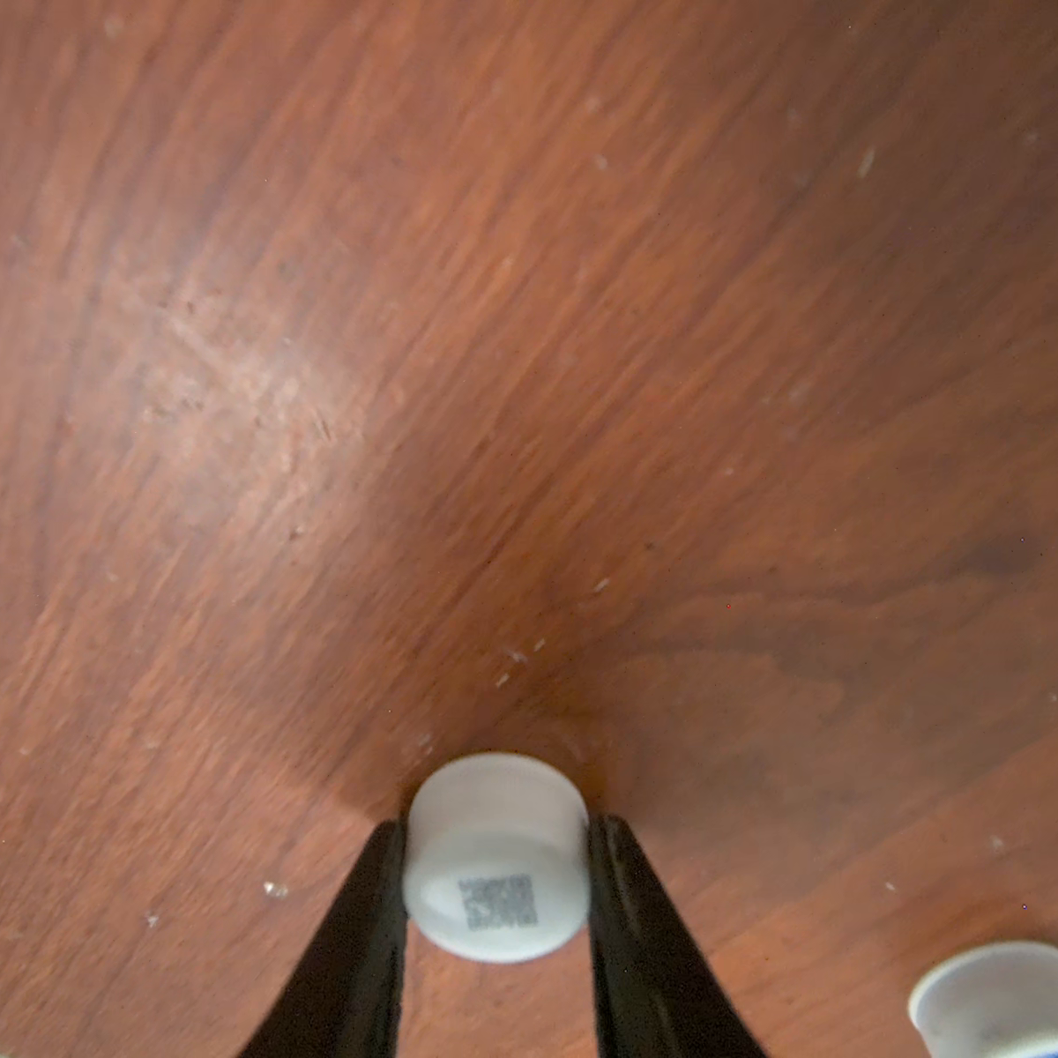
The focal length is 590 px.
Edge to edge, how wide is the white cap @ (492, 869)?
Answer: 26 millimeters
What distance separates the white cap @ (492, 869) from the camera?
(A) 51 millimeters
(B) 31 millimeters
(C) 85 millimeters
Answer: C
